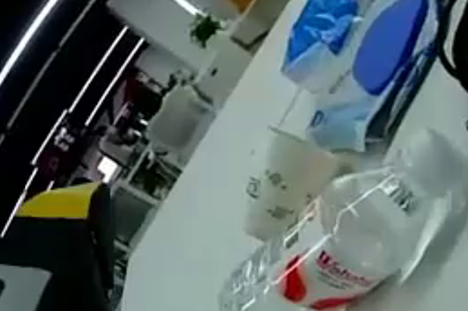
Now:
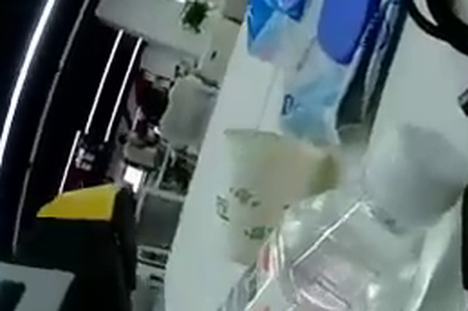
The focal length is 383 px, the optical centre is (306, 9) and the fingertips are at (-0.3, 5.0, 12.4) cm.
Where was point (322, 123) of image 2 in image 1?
[354, 133]
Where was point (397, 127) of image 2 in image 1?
[426, 129]
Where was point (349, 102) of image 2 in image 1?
[377, 121]
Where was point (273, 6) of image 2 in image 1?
[317, 37]
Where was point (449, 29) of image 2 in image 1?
[465, 75]
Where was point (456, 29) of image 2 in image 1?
out of view
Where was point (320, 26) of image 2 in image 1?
[356, 62]
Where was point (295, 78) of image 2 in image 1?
[327, 99]
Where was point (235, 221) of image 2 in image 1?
[263, 199]
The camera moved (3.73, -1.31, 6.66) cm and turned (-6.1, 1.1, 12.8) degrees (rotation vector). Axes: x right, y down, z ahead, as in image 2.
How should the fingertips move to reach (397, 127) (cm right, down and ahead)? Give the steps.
Match in image 1: (426, 129)
Lens distortion: noticeable, but triangulation still works here
Corrected for the turn = (426, 129) rotated by (6.1, -1.1, -12.8) degrees = (434, 58)
Parallax in y = 58 − 127 = -69 px
Pixels from centre = 58 − 9 = 49 px
Depth = (focal length × move down − pixels from centre × move ahead) ÷ parallax = (383 × (-1.31) − 49 × 6.66) ÷ (-69) = (-501.73 − 326.34) ÷ (-69) = -828.07 ÷ (-69) = 12.0 cm
Right of the camera ≈ 3.0 cm
Down from the camera ≈ 3.9 cm
From the fingertips = (right, down, depth) − fingertips = (3.0, 3.9, 12.0) − (-0.3, 5.0, 12.4) = (3.3, -1.1, -0.4) cm
Between the fingers? maybe
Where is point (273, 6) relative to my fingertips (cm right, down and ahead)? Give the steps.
Match in image 1: (317, 37)
Lens distortion: small
Corrected for the turn = (317, 37) rotated by (6.1, -1.1, -12.8) degrees = (311, -6)
Parallax in x = 311 − 273 = 38 px
Pixels from centre = 311 − 306 = 5 px
Depth = (focal length × move right − pixels from centre × move ahead) ÷ parallax = (383 × 3.73 − 5 × 6.66) ÷ 38 = (1428.59 − 33.3) ÷ 38 = 1395.29 ÷ 38 = 36.7 cm
Right of the camera = (x − centre x) × depth ÷ focal length = (273 − 306) × 36.7 ÷ 383 = -3.2 cm
Down from the camera = (y − centre y) × depth ÷ focal length = (6 − 9) × 36.7 ÷ 383 = -0.3 cm
From the fingertips = (right, down, depth) − fingertips = (-3.2, -0.3, 36.7) − (-0.3, 5.0, 12.4) = (-2.9, -5.3, 24.3) cm
Between the fingers? no
